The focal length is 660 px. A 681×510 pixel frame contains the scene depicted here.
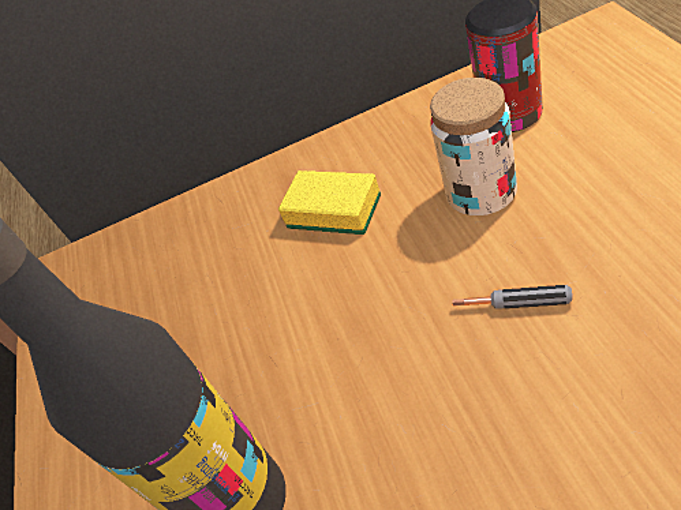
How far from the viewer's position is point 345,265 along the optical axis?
2.047ft

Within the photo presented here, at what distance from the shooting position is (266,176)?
0.741 m

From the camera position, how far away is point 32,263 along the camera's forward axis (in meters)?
0.298

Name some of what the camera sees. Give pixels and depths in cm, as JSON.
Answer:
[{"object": "jar", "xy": [474, 145], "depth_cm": 54.7}, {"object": "bottle", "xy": [124, 393], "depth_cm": 33.7}, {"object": "can", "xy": [508, 53], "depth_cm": 60.5}, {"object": "sponge", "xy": [330, 202], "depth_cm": 64.1}]

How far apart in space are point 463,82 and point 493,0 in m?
0.116

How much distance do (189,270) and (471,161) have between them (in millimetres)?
305

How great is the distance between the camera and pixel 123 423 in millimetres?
340

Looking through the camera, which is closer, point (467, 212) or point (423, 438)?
point (423, 438)

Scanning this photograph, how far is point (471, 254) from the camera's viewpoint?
0.592m

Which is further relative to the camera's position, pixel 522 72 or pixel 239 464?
pixel 522 72

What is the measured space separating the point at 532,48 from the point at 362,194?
0.210 meters

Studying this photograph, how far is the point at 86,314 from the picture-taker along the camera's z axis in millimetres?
329

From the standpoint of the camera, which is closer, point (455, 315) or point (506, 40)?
point (455, 315)

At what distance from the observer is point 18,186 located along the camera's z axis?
2093mm

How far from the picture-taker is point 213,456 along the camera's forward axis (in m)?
0.400

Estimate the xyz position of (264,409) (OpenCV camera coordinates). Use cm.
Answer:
(-6.3, 12.7, 54.6)

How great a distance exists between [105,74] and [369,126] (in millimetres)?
351

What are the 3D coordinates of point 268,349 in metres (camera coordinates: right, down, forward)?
(-0.064, 0.083, 0.585)
